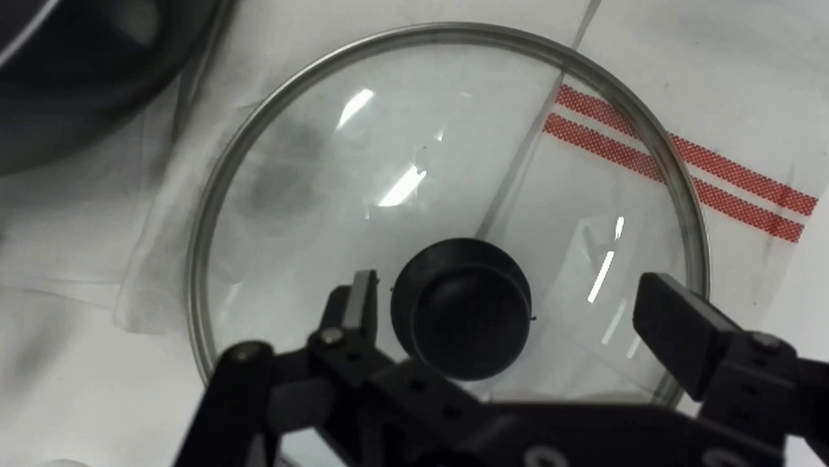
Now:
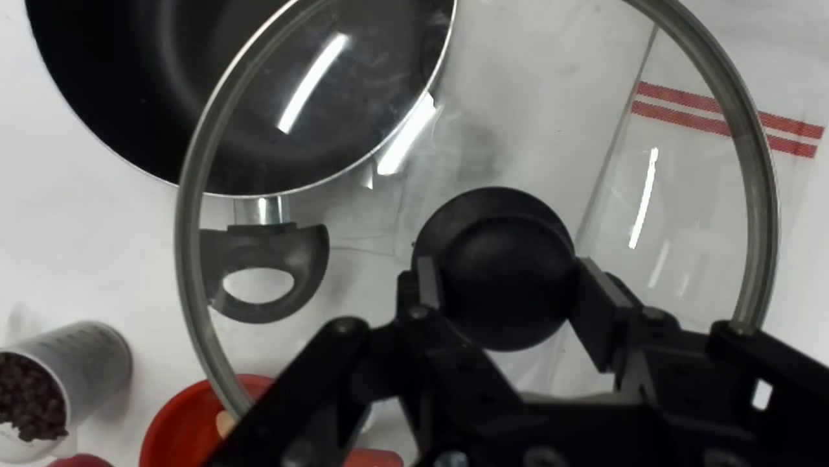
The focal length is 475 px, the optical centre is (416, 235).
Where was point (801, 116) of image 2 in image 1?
[787, 178]
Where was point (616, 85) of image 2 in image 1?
[524, 85]
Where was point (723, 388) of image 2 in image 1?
on the gripper
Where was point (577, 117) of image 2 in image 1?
[458, 125]
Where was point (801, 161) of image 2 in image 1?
[779, 245]
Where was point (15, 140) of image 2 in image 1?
out of view
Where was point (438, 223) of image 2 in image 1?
moved
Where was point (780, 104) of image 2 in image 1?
[761, 155]
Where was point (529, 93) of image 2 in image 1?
[386, 75]
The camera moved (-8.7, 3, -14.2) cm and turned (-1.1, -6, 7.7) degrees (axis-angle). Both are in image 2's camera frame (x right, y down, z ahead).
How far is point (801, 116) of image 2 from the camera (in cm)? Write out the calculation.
In image 1: (787, 178)
Lens distortion: small
Without the rotation = (787, 178) rotated by (1.1, 6, -7.7) degrees = (863, 105)
Parallax in x = 863 − 801 = 62 px
Pixels from centre = 863 − 416 = 447 px
Depth = (focal length × move right − pixels from centre × move ahead) ÷ parallax = (475 × (-8.7) − 447 × (-14.2)) ÷ 62 = (-4132.5 − (-6347.4)) ÷ 62 = 2214.9 ÷ 62 = 35.7 cm
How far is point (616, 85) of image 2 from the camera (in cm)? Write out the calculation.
In image 1: (524, 85)
Lens distortion: small
Without the rotation = (524, 85) rotated by (1.1, 6, -7.7) degrees = (556, 54)
Parallax in x = 556 − 616 = -60 px
Pixels from centre = 556 − 416 = 140 px
Depth = (focal length × move right − pixels from centre × move ahead) ÷ parallax = (475 × (-8.7) − 140 × (-14.2)) ÷ (-60) = (-4132.5 − (-1988)) ÷ (-60) = -2144.5 ÷ (-60) = 35.7 cm
